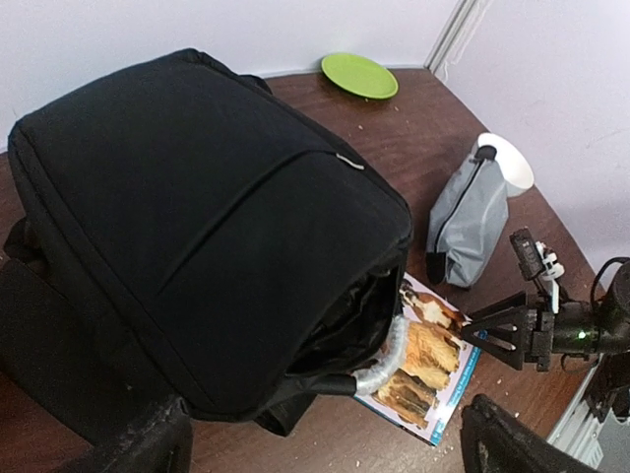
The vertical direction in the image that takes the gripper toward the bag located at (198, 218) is up.
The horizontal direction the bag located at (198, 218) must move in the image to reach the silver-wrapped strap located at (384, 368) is right.
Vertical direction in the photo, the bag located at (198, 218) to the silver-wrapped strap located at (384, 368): down.
